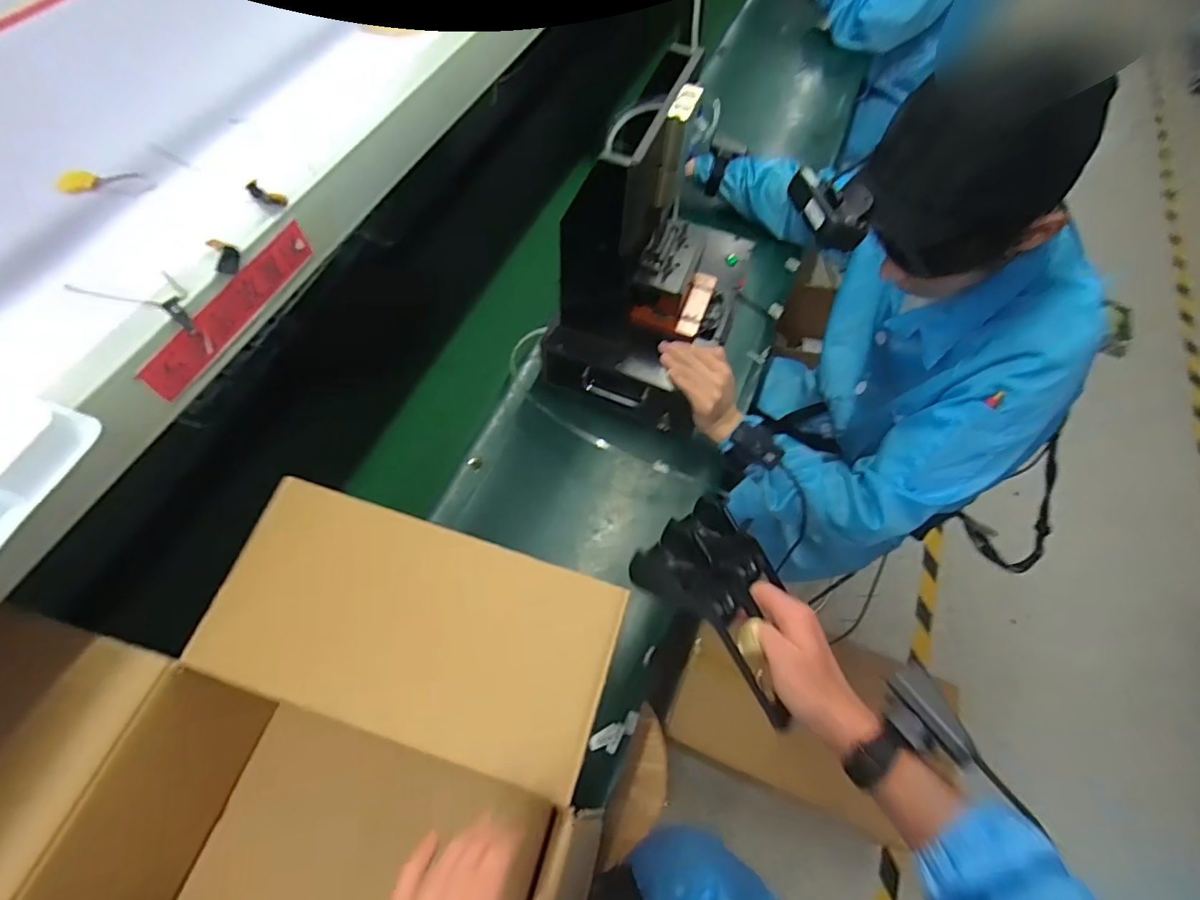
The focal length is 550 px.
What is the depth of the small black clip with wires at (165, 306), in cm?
34.2
